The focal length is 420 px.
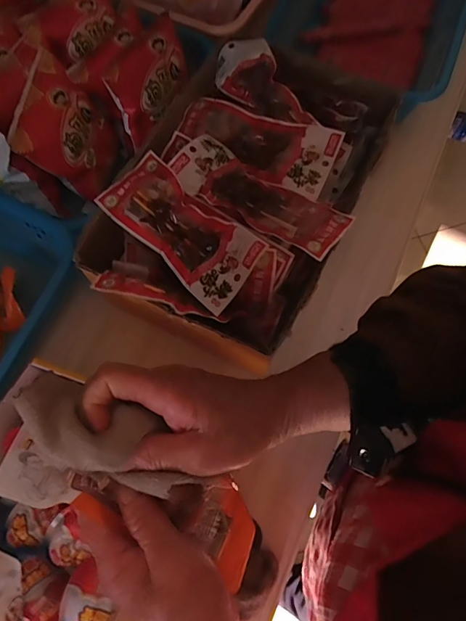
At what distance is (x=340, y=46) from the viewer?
633 millimetres

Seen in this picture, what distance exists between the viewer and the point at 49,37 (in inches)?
19.71

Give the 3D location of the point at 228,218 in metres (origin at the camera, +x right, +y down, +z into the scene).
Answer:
(-0.005, -0.095, 0.433)

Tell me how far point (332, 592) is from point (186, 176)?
1.253 ft

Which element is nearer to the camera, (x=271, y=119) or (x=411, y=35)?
(x=271, y=119)

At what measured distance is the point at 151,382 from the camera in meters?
0.27

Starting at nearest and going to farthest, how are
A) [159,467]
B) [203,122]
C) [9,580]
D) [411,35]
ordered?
1. [159,467]
2. [9,580]
3. [203,122]
4. [411,35]

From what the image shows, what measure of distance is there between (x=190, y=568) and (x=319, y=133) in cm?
43.3

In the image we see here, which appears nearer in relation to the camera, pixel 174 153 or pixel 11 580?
pixel 11 580

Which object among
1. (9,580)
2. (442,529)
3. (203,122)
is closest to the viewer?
(442,529)

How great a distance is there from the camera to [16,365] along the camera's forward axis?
0.49m

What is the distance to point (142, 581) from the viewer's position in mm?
252

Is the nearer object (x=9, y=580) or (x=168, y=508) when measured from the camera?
(x=168, y=508)

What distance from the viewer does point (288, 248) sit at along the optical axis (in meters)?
0.41

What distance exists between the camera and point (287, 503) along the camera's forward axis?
111.2 centimetres

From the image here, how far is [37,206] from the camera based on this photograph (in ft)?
1.72

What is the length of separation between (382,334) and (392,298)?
3.5 centimetres

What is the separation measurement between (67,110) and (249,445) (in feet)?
1.42

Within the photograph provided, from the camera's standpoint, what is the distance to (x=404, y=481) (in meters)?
0.26

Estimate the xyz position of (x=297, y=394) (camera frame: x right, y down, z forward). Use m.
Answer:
(0.045, 0.059, 0.292)

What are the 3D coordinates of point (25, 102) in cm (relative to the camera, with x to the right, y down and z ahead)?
(-23.0, -23.0, 46.1)

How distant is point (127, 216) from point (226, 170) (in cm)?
12.4

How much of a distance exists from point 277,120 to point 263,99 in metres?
0.03
